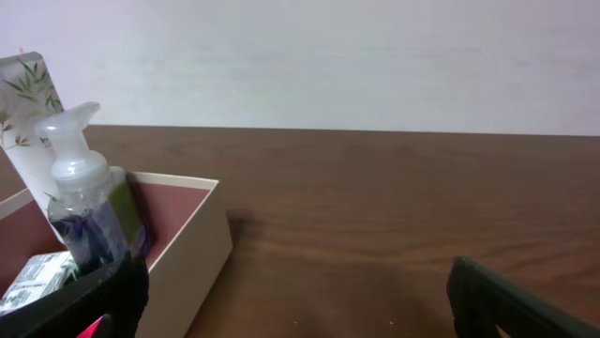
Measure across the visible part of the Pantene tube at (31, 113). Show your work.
Real size ~ 12.4 cm
Edges: (31, 53), (31, 192)
Size in pixels = 192 - 53 = 139 px
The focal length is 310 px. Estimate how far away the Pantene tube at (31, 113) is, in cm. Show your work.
Distance = focal length * real size / size in pixels = 310 * 12.4 / 139 = 27.7 cm
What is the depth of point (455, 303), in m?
0.092
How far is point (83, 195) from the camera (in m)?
0.255
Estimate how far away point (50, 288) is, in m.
0.262
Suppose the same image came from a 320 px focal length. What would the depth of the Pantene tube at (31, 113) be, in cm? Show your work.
Distance = focal length * real size / size in pixels = 320 * 12.4 / 139 = 28.5 cm
